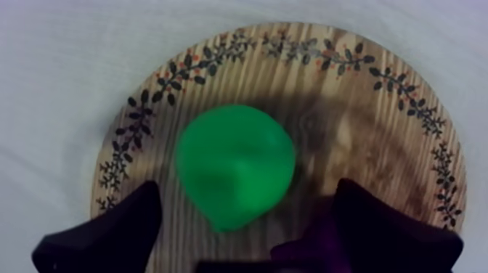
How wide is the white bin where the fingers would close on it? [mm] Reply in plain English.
I'd need a view that shows the white bin, and this one doesn't.
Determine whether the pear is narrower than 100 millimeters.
Yes.
